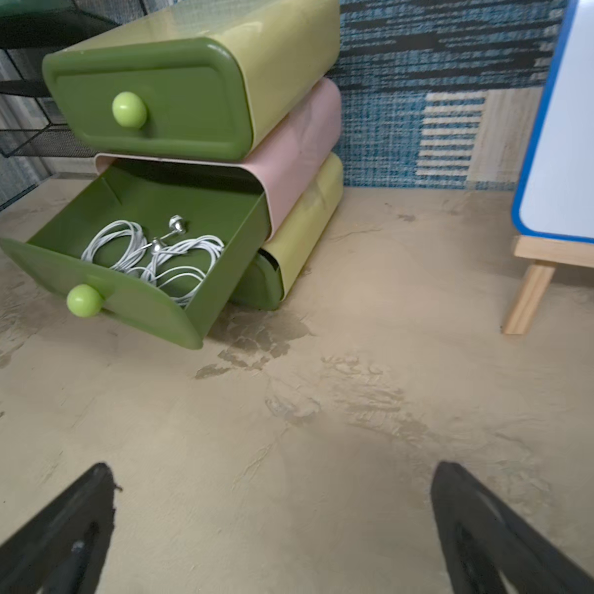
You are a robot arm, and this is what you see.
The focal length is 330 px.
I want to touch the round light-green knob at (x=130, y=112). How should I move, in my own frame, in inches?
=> left by 4.5 in; up by 3.5 in; forward by 8.8 in
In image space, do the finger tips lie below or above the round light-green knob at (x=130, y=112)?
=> below
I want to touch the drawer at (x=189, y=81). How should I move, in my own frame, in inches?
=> left by 2.4 in; up by 4.3 in; forward by 8.1 in
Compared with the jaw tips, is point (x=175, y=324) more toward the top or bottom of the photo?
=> top
